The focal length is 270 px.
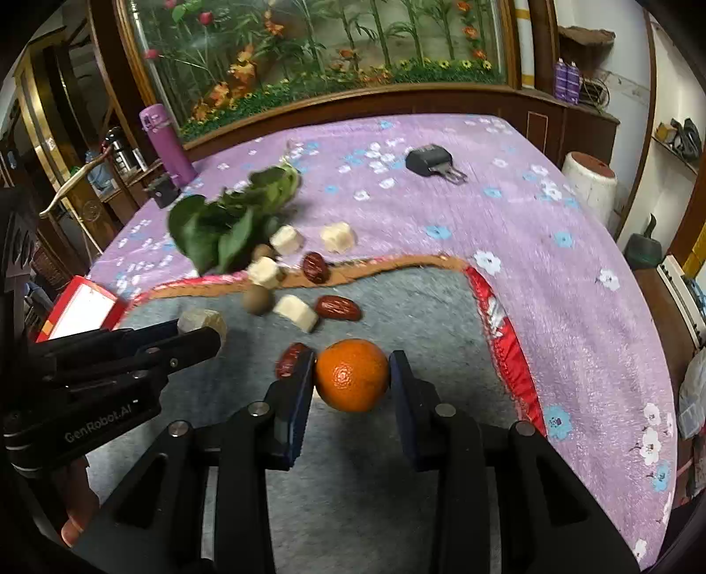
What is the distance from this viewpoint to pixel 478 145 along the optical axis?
0.335 m

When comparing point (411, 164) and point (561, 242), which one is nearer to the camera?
point (561, 242)

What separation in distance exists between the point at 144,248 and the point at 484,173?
1.740ft

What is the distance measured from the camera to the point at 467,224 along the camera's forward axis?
234 mm

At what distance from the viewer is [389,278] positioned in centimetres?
19.6

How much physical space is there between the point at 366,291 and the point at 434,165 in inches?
7.98

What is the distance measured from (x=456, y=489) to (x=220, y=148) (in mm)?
1510

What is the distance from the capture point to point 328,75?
37.09 inches

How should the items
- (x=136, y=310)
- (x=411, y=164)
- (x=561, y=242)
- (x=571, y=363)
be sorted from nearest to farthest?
(x=571, y=363)
(x=561, y=242)
(x=136, y=310)
(x=411, y=164)

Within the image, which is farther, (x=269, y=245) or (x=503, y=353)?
(x=269, y=245)

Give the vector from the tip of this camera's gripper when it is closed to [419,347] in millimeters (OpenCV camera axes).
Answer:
(42, -2, 33)

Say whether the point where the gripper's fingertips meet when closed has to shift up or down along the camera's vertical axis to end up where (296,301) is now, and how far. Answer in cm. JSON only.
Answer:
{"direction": "up", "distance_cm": 3.0}

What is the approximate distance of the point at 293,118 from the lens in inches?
41.17

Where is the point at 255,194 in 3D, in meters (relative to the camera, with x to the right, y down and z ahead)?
(-0.089, -0.091, 0.234)

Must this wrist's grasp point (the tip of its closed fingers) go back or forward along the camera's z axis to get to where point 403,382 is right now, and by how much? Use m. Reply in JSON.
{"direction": "back", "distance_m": 0.037}

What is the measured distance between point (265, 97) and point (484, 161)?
117.9cm

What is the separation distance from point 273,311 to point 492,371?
6.31 inches

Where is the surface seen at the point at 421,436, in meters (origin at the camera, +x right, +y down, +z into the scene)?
(0.021, 0.041, 0.068)

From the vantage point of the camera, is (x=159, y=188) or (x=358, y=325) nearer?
(x=358, y=325)

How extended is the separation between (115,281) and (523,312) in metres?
0.536

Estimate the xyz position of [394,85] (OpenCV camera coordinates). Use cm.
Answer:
(19.2, -88.2, 91.4)

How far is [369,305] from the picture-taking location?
0.628 feet

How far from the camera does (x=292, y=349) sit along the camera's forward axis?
0.165 m

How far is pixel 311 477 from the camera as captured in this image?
0.125m

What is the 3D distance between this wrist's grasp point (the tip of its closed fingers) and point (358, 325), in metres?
0.056

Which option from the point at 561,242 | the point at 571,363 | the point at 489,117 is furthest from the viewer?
the point at 489,117

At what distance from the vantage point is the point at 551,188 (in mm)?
238
